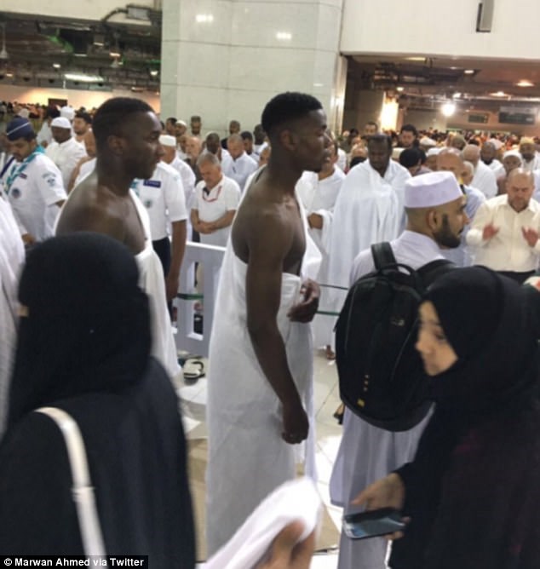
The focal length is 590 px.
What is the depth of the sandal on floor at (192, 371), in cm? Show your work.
Edge pixels: (192, 358), (192, 384)
Real size: about 19.2 cm
Apparent size = 384 - 358 = 26 px
Distance = focal length * real size / apparent size = 590 * 19.2 / 26 = 435.7 cm
